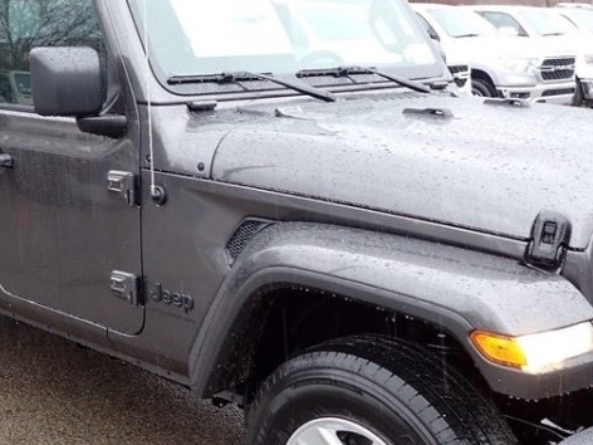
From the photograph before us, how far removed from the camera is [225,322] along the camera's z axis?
272 cm

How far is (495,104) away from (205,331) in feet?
4.76

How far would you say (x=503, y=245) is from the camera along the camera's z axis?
2.31 m

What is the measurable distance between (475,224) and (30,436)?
2.40m

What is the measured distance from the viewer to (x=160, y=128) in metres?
2.99

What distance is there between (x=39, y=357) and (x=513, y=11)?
1220cm

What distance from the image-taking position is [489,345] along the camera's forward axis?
2.16 metres

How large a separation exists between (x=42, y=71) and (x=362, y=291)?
1163 millimetres

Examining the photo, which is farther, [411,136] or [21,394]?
[21,394]

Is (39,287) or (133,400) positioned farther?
(133,400)

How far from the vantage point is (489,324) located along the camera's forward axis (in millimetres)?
2147

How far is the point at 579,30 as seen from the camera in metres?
15.9

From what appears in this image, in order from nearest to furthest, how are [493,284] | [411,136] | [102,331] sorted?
[493,284] → [411,136] → [102,331]

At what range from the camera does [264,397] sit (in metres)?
2.66

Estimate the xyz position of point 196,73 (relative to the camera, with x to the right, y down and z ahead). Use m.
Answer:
(-0.33, -0.49, 3.17)

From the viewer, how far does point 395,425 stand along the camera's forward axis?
231 centimetres

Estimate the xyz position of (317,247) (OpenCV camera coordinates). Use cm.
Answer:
(5, 6, 251)

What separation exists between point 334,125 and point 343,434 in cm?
96

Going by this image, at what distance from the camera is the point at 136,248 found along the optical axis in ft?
10.2

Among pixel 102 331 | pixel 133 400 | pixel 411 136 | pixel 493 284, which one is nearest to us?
pixel 493 284

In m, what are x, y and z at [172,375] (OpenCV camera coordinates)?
(-0.41, 0.51, 3.14)

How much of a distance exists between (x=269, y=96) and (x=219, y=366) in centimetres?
98

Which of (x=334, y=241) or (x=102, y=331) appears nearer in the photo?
(x=334, y=241)
